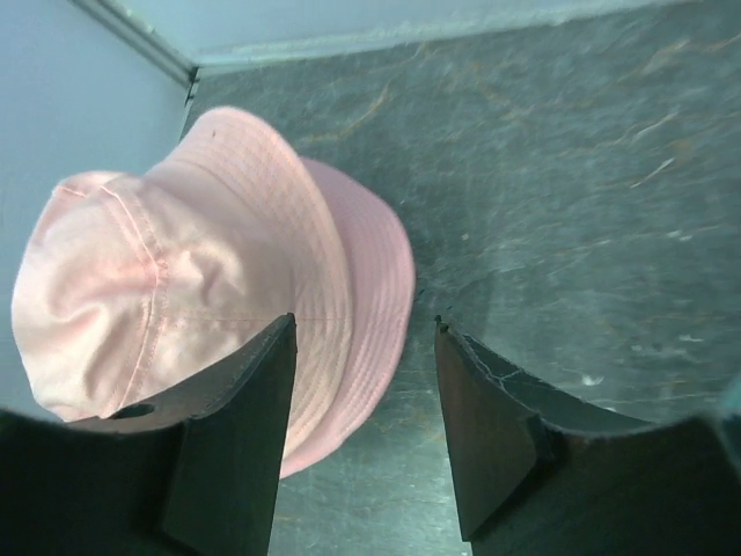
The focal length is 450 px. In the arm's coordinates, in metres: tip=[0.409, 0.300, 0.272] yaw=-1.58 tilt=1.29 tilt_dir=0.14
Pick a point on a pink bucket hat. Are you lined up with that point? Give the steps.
Pink bucket hat: pixel (153, 272)
Spot straight below the gripper: (514, 398)
Error right in the picture ≈ -0.117 m
Error up in the picture ≈ 0.043 m
Picture right, in the arm's axes = (cos(yaw), sin(yaw)) = (cos(-1.58), sin(-1.58)) = (-0.009, -1.000)
Picture up, in the arm's axes = (-sin(yaw), cos(yaw)) = (1.000, -0.009)
Move = error right * picture right + error up * picture up = -0.117 * (-0.009, -1.000) + 0.043 * (1.000, -0.009) = (0.044, 0.117) m
Target = tip + move = (0.409, 0.300) + (0.044, 0.117) = (0.453, 0.417) m
Length of the move = sqrt(0.044^2 + 0.117^2) = 0.125 m
Lined up (within 0.02 m)? 0.125 >= 0.02, so no
